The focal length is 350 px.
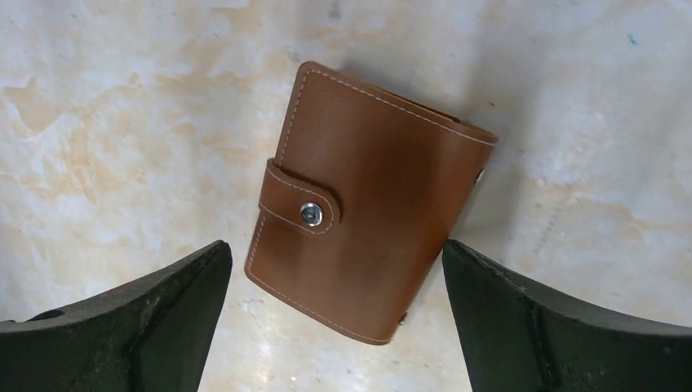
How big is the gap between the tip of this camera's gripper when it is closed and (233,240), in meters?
0.07

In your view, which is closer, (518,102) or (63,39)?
(518,102)

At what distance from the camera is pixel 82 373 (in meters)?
0.06

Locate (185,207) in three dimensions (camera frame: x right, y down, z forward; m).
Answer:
(-0.087, 0.005, 0.191)

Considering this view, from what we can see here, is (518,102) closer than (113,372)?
No

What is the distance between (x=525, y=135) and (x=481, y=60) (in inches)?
1.26

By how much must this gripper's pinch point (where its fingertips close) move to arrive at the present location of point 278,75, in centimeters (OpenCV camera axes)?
(-2.5, -7.3, 0.3)

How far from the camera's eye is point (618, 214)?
130 millimetres

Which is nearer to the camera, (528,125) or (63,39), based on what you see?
(528,125)

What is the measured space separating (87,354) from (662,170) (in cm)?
17.3

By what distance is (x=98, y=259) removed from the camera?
22.7cm

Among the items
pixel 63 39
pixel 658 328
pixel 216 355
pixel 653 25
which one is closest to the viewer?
pixel 658 328

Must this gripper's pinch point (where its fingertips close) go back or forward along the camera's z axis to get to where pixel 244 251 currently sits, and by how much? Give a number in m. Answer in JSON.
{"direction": "forward", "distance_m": 0.040}

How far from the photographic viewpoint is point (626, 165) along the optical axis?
12.5 cm

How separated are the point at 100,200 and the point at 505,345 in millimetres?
225

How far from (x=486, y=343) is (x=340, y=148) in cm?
7.9

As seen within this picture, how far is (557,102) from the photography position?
0.12 meters

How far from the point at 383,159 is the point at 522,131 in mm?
54

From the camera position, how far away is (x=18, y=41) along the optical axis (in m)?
0.19

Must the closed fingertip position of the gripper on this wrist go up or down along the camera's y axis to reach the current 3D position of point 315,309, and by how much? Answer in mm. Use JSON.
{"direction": "down", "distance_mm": 29}

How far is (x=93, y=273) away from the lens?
0.765 feet

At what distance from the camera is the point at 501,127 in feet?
0.44

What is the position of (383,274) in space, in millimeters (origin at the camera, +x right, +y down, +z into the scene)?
(15, 30, 140)

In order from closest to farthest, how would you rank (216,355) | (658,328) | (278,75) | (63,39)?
(658,328), (278,75), (63,39), (216,355)

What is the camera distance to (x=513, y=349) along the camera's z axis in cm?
8.8

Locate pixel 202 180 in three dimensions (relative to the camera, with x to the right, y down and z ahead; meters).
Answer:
(-0.074, -0.009, 0.182)

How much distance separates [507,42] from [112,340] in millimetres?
144
